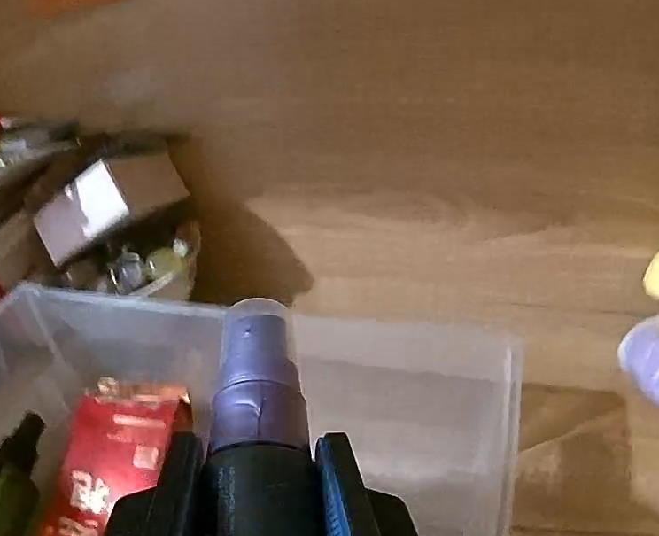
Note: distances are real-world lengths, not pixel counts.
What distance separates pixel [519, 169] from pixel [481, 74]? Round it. Roughly 6 cm.
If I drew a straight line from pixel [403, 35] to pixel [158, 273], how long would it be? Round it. Roughly 19 cm.
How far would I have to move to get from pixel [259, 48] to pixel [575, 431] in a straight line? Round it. Roughly 27 cm.
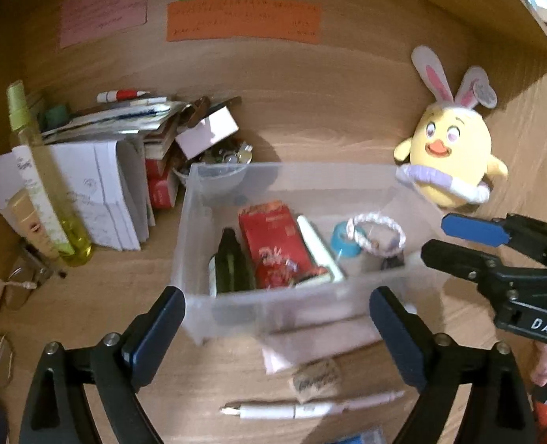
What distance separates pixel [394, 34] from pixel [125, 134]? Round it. Roughly 40 cm.
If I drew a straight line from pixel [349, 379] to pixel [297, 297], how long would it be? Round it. Roughly 10 cm.
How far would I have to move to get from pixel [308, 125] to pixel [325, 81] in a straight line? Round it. Roughly 8 cm.
